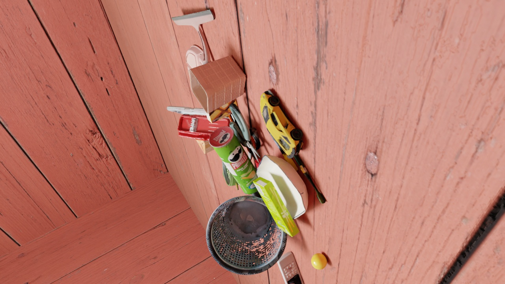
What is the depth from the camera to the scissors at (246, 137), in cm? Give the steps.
Edges: (229, 107), (259, 156)
Real size across the line of sight: about 15.2 cm
Apparent size = sqrt((259 - 229)^2 + (156 - 107)^2) = 57 px
Focal length: about 360 px
Depth = focal length * real size / apparent size = 360 * 15.2 / 57 = 96.0 cm
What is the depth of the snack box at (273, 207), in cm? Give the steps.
Edges: (258, 177), (293, 236)
Real size across the line of sight: about 17.7 cm
Apparent size = sqrt((293 - 258)^2 + (236 - 177)^2) = 69 px
Depth = focal length * real size / apparent size = 360 * 17.7 / 69 = 92.3 cm
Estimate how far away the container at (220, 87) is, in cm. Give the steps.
Edges: (193, 93), (241, 68)
Real size across the line of sight: about 13.0 cm
Apparent size = sqrt((241 - 193)^2 + (93 - 68)^2) = 54 px
Depth = focal length * real size / apparent size = 360 * 13.0 / 54 = 86.7 cm
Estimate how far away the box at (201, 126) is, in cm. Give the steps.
Edges: (166, 108), (230, 122)
Real size across the line of sight: about 19.9 cm
Apparent size = sqrt((230 - 166)^2 + (122 - 108)^2) = 66 px
Depth = focal length * real size / apparent size = 360 * 19.9 / 66 = 108.5 cm
